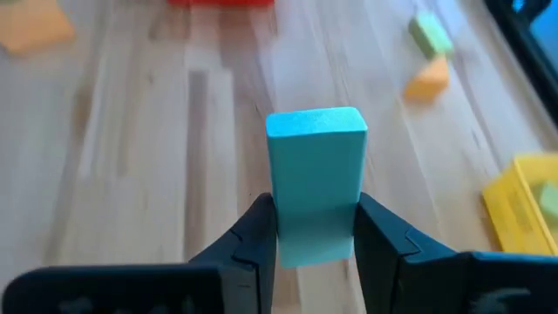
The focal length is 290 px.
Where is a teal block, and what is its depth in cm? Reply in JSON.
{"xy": [316, 138], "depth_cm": 8.0}
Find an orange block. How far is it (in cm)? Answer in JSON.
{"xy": [429, 83], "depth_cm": 30.1}
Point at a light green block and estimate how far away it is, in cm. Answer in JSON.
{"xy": [429, 33], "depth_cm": 34.9}
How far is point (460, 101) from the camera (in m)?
0.326
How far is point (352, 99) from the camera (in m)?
0.307
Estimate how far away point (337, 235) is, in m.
0.102
